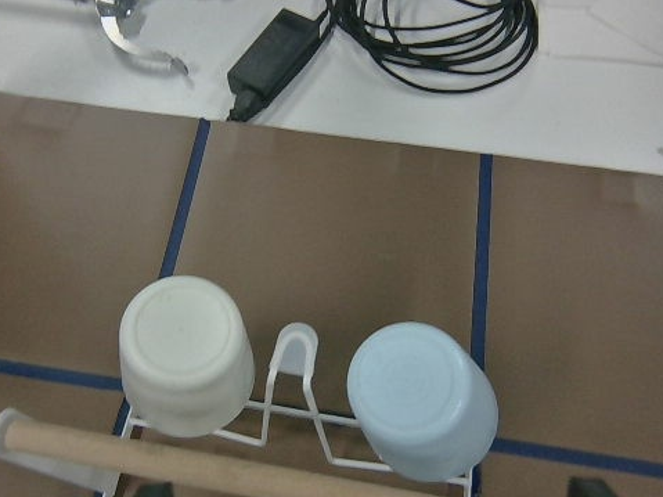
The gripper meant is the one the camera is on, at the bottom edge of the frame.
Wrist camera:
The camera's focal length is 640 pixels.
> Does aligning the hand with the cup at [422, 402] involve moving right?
yes
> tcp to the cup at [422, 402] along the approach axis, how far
about 0.13 m
